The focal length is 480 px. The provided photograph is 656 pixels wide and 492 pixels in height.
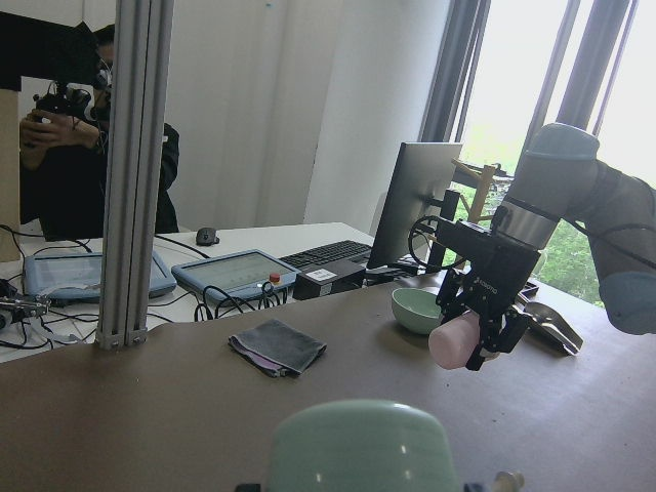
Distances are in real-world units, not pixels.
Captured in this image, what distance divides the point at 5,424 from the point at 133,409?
0.136m

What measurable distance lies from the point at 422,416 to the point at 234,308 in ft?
3.173

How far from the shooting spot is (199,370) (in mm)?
701

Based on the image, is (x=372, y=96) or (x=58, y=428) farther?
(x=372, y=96)

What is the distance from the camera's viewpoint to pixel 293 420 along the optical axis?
0.137m

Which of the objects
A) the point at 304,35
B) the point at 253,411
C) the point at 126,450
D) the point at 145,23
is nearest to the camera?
the point at 126,450

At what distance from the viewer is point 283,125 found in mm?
2607

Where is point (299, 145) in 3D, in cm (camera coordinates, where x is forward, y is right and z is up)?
(255.8, -15.4, 55.7)

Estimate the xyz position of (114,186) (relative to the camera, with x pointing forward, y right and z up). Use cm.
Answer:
(63.0, -28.3, 8.3)

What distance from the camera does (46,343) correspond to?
850 mm

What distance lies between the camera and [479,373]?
2.810 feet

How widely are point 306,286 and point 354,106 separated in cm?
163.5

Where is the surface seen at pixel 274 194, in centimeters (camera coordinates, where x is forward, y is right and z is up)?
(272.6, -31.1, 31.2)

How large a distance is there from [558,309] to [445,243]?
31.54 inches

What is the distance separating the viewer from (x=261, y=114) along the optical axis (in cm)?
262.6

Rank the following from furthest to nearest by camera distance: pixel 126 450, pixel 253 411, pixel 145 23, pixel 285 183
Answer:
pixel 285 183
pixel 253 411
pixel 145 23
pixel 126 450

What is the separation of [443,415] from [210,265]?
0.764 meters

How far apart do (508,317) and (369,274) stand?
0.815 metres

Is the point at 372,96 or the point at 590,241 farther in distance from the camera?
the point at 372,96

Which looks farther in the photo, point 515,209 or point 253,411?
point 253,411

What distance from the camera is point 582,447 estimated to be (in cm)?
70.8

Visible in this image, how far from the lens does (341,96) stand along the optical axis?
2.497 m

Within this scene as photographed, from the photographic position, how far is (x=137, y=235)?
2.206 ft
